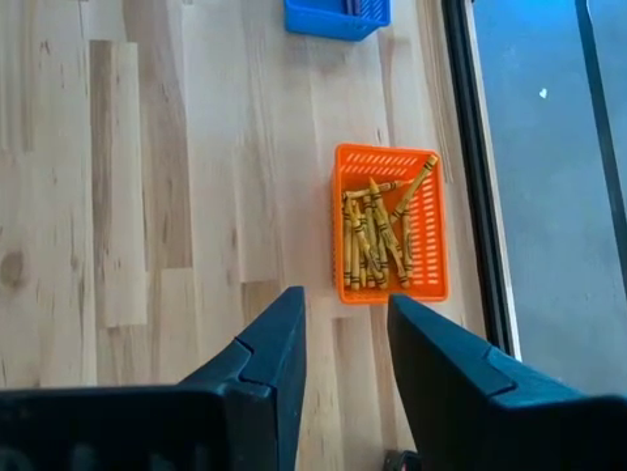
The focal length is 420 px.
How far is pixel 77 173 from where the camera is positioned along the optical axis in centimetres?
39.4

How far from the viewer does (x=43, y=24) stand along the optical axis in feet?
1.32

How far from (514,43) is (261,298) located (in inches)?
69.93

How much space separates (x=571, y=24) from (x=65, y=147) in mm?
2146

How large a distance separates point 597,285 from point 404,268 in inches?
62.31

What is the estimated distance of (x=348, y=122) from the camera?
47.7cm

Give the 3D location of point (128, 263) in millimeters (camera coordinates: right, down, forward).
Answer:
(-173, 26, 395)

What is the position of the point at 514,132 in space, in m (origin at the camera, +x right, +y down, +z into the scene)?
(0.785, -0.401, 1.647)

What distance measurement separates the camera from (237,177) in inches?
17.09

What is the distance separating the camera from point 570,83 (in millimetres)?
1771

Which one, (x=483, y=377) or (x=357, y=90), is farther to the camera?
(x=357, y=90)

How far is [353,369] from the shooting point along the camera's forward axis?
439mm

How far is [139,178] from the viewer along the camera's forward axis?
408 millimetres

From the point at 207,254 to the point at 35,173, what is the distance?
17.0 cm

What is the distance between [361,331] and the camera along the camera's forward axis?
17.60 inches

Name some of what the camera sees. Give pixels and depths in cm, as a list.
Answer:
- orange basket (392, 223): 45.7 cm

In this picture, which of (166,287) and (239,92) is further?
(239,92)

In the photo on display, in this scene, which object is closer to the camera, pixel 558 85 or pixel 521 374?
pixel 521 374
